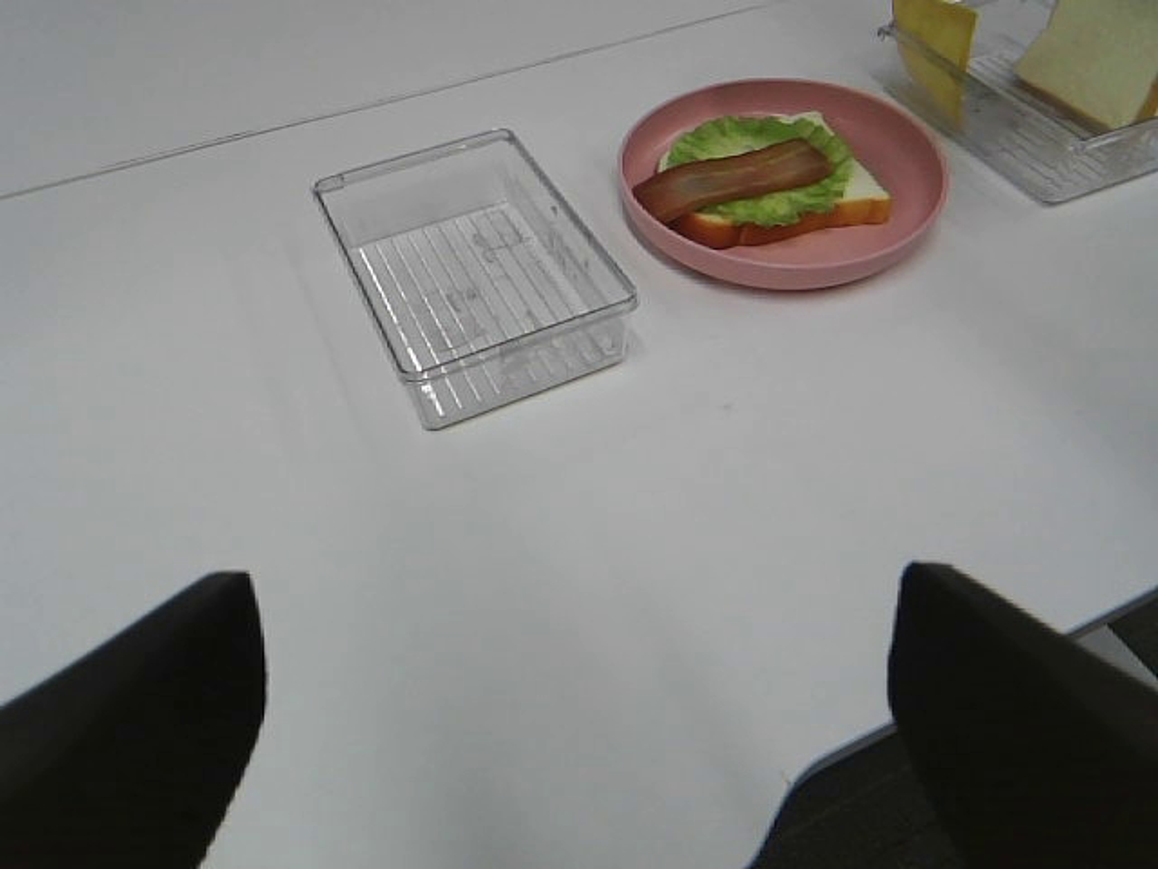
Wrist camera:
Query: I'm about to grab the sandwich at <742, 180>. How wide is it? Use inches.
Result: 6 in
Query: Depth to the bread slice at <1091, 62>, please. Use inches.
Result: 25 in
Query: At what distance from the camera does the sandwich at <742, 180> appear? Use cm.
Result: 56 cm
